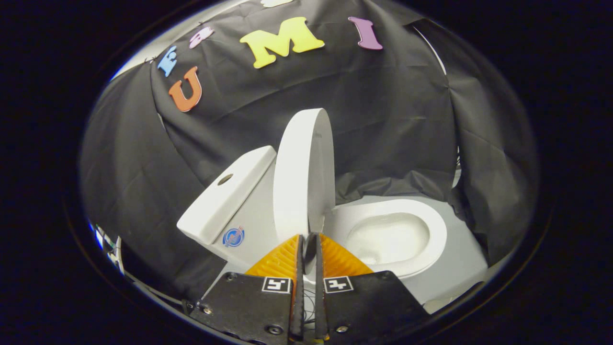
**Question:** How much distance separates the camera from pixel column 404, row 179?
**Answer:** Roughly 94.4 cm.

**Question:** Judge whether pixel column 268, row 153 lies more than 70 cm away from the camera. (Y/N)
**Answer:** N.

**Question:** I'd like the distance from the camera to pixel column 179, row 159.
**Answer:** Roughly 74.8 cm.

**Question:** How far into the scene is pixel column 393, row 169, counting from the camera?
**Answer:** Roughly 95.0 cm.

